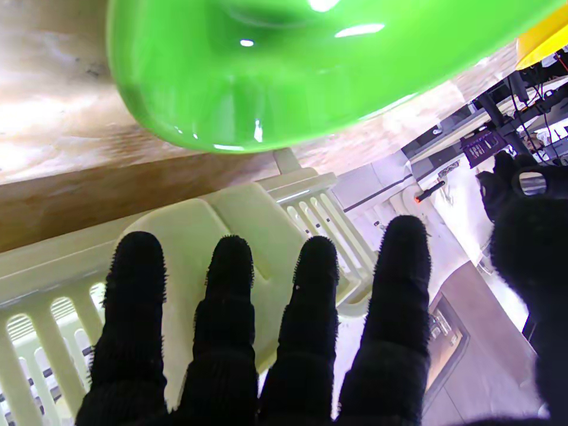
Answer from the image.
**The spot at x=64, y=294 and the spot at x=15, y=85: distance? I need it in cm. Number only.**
11.6

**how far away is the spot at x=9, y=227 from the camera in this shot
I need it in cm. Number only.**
23.0

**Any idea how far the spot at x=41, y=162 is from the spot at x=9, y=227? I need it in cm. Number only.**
8.3

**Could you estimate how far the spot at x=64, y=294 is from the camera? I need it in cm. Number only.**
18.9

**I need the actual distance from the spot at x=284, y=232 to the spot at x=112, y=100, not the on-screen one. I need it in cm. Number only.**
12.1

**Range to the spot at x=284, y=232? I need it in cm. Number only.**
21.1

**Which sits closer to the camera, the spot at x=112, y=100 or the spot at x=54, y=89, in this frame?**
spot at x=54, y=89

